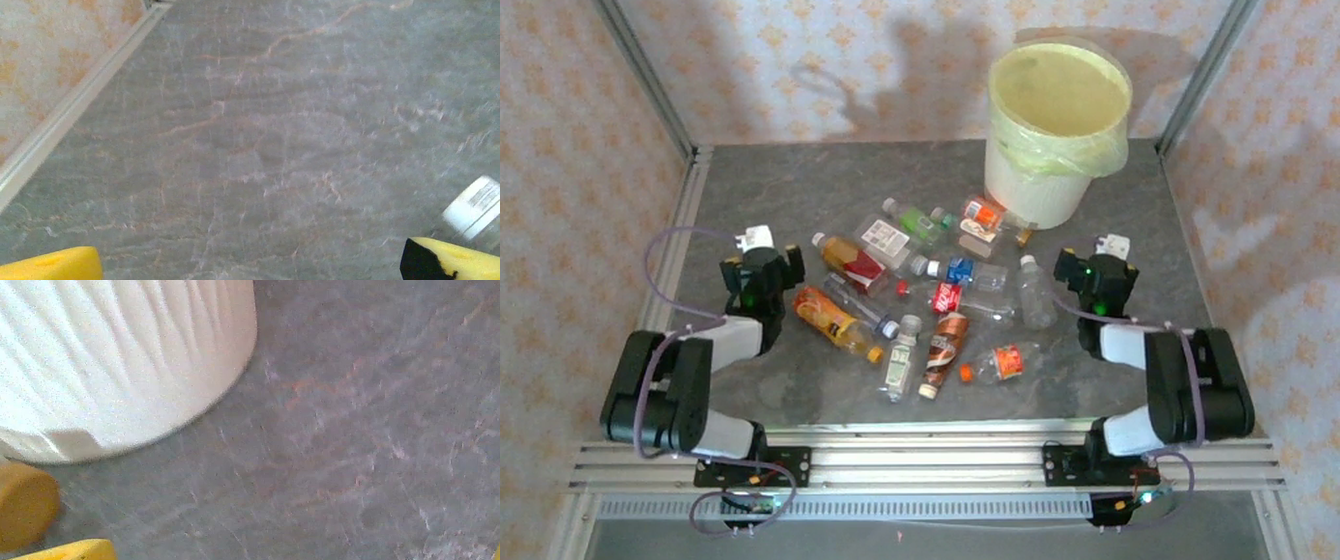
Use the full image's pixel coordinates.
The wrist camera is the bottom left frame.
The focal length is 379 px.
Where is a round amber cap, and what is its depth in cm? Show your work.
Location: (19, 505)
Opposite edges: (25, 465), (25, 546)
Size in the image = 546 - 465 = 81 px
Physical size ≈ 4.0 cm
Distance from the camera = focal length · physical size / size in the image = 379 · 4.0 / 81 = 18.7 cm
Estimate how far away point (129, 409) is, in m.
0.20
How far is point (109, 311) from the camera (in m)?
0.16
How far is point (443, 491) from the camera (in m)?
0.20
